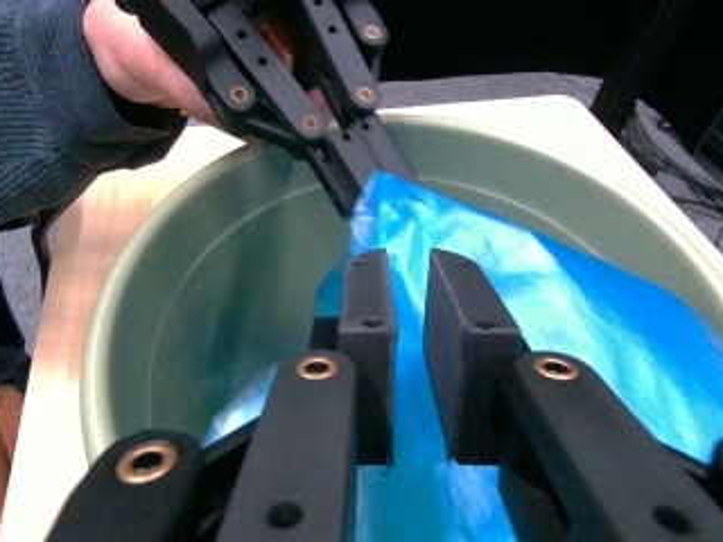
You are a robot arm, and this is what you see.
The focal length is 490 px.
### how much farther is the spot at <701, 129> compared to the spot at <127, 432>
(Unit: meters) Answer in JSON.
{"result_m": 1.328}

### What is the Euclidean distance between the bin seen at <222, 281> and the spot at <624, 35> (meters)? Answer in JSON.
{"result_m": 1.489}

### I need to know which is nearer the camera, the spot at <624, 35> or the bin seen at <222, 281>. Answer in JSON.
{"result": "bin seen at <222, 281>"}

